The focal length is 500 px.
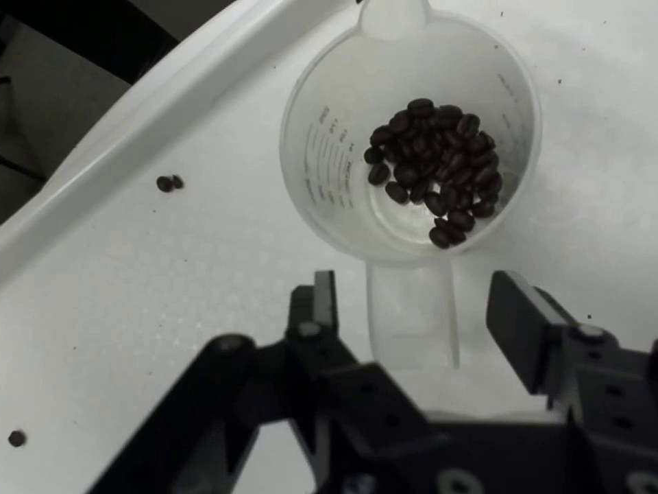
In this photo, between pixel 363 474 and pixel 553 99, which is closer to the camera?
pixel 363 474

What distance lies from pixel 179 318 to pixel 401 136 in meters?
0.153

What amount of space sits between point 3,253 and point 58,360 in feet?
0.230

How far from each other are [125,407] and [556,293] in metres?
0.234

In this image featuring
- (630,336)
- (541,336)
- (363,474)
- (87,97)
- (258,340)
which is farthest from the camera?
(87,97)

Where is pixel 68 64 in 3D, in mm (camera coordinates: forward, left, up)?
(1248, 654, 457)

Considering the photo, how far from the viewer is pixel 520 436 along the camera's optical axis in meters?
0.094

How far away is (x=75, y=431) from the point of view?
292 millimetres

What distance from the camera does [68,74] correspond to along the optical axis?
124.5 cm

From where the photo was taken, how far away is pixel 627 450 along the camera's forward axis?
3.16 inches

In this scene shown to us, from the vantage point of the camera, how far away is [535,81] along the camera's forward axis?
23.1 cm

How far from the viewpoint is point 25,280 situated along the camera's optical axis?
0.306 metres

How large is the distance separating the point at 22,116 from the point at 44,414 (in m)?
1.237

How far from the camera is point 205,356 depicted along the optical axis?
114mm

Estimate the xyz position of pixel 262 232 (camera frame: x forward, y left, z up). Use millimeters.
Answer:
(265, 35, 8)

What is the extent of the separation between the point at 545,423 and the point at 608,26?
198 millimetres

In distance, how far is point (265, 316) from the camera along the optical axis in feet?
0.860

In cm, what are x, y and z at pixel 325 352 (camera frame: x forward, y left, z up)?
(11.7, 0.1, -2.5)

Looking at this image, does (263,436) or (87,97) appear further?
(87,97)

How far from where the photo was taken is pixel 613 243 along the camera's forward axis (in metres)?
0.218

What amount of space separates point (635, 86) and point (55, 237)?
0.311 m

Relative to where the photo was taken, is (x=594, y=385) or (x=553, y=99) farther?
(x=553, y=99)

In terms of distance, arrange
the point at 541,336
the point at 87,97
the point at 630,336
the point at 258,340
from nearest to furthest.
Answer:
the point at 541,336
the point at 630,336
the point at 258,340
the point at 87,97
